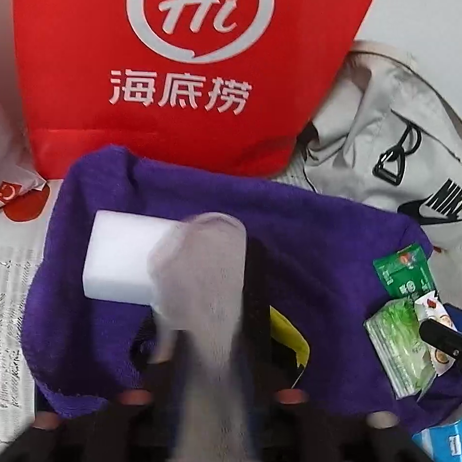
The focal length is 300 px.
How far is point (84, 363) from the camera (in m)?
0.150
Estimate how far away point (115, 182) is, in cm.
19.0
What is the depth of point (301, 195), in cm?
24.1
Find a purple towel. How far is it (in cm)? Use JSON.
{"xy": [315, 242], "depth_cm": 25.8}
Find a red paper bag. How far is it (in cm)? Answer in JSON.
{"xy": [198, 37], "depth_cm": 14.3}
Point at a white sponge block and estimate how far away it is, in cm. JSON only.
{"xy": [125, 261], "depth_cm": 16.6}
